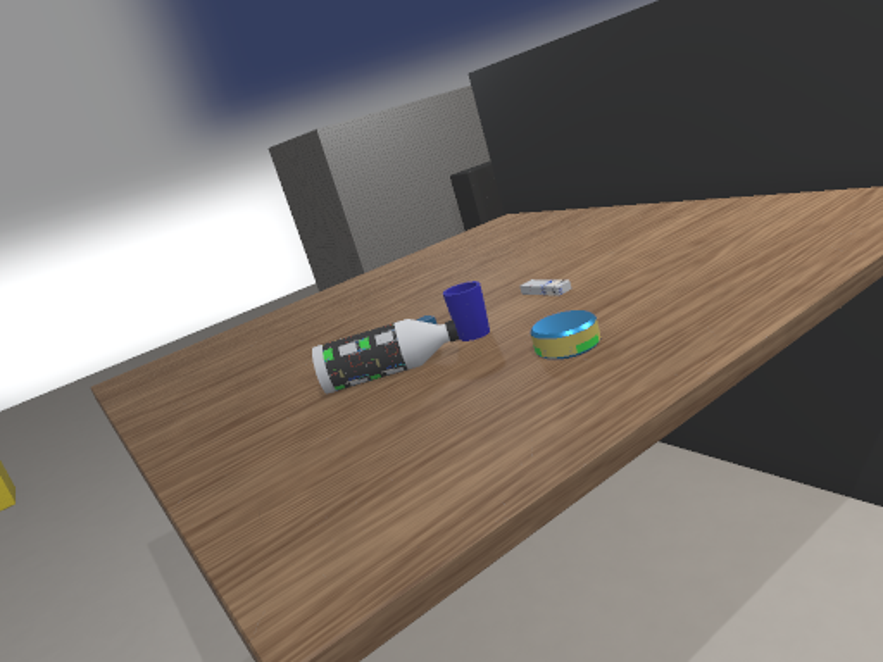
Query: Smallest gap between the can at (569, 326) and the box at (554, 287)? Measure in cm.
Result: 19
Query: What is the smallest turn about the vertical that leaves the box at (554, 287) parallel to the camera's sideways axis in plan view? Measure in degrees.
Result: 52
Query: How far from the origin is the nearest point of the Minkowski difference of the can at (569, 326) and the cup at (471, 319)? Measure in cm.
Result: 12
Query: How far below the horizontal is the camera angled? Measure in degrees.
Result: 17
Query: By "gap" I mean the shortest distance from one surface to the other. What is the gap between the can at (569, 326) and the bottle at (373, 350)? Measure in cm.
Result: 11
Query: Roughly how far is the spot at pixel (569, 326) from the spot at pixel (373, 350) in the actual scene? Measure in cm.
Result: 27
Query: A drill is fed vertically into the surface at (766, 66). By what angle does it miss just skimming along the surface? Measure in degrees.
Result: 0
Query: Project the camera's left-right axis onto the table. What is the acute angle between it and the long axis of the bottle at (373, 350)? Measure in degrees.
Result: 4
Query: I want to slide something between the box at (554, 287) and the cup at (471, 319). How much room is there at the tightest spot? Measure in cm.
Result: 13
